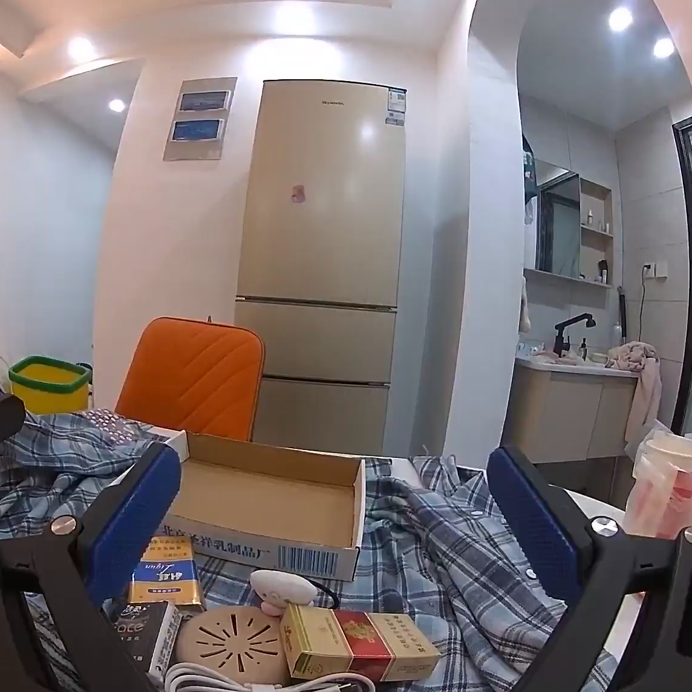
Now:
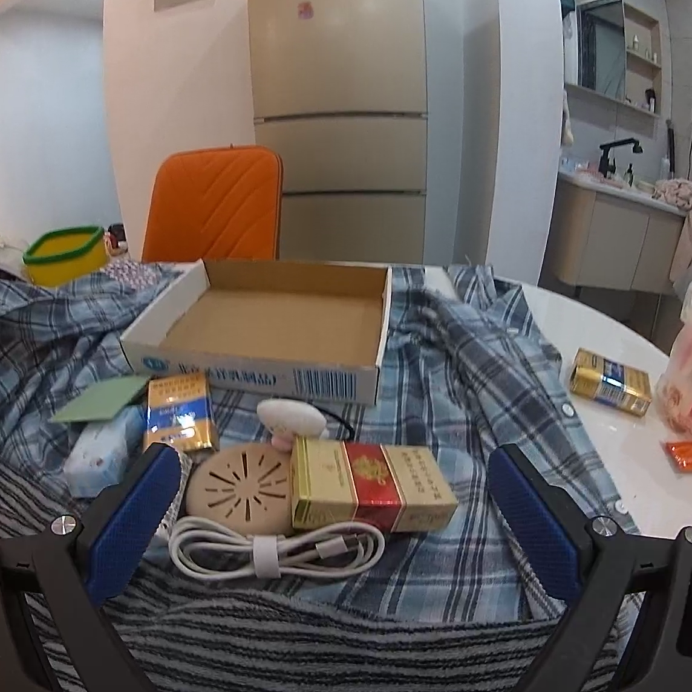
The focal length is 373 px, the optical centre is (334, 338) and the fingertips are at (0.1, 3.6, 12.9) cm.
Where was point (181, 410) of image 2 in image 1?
[167, 568]
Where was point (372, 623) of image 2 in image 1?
out of view
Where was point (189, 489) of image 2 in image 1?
[180, 640]
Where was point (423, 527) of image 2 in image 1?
[408, 677]
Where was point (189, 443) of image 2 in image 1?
[177, 599]
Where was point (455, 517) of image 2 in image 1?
[437, 669]
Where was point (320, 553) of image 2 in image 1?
out of view
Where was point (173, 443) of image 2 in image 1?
[162, 596]
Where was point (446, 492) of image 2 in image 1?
[429, 647]
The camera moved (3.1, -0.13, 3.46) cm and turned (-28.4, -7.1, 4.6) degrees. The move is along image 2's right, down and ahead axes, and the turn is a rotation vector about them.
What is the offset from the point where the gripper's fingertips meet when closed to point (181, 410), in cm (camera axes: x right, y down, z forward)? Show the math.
In image 1: (167, 568)
Lens distortion: too large to triangulate
Estimated depth ≈ 26.5 cm
Right of the camera ≈ -11.7 cm
Down from the camera ≈ 5.5 cm
From the fingertips = (right, down, depth) − fingertips = (-11.7, 5.5, 26.5) − (0.1, 3.6, 12.9) = (-11.8, 1.9, 13.6) cm
Between the fingers? no
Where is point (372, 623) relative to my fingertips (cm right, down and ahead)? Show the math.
In image 1: out of view, so can't triangulate
Estimated depth ≈ 13.6 cm
Right of the camera ≈ 1.8 cm
Down from the camera ≈ 13.4 cm
From the fingertips = (right, down, depth) − fingertips = (1.8, 13.4, 13.6) − (0.1, 3.6, 12.9) = (1.7, 9.8, 0.7) cm
Between the fingers? no
